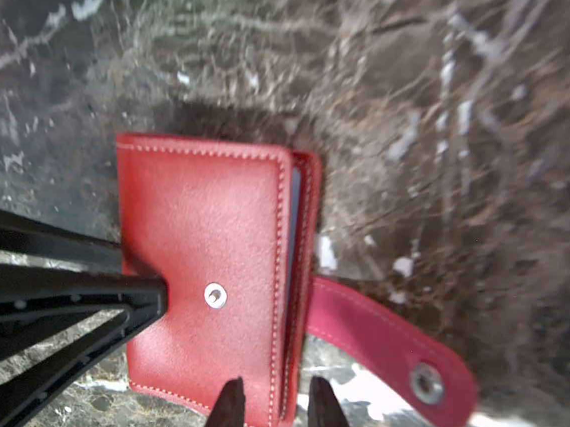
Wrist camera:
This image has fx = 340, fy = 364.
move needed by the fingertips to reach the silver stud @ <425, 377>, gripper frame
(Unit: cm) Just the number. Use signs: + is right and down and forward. 4.3, -0.5, 0.2
